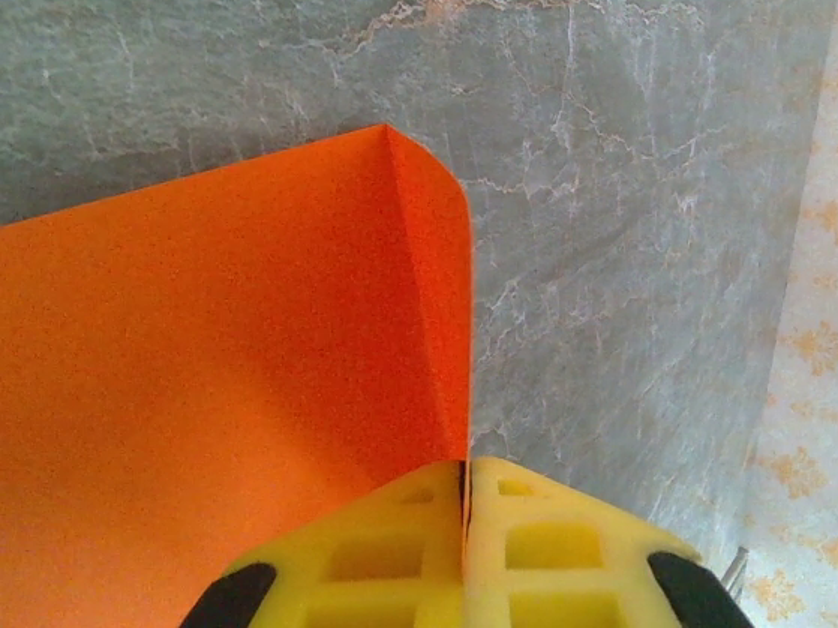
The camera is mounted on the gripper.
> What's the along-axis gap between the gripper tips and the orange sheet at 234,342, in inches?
0.8 inches
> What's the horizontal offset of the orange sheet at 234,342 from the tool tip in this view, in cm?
left: 4.5 centimeters
